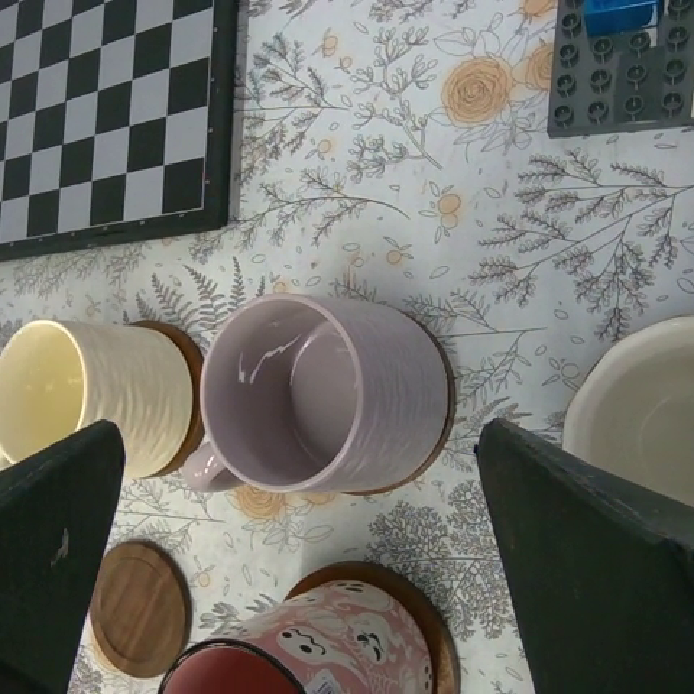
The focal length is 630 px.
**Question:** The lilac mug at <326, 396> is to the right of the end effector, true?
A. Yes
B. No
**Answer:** A.

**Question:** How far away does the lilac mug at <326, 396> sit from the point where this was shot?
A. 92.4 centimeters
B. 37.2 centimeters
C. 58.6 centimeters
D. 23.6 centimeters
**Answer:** B.

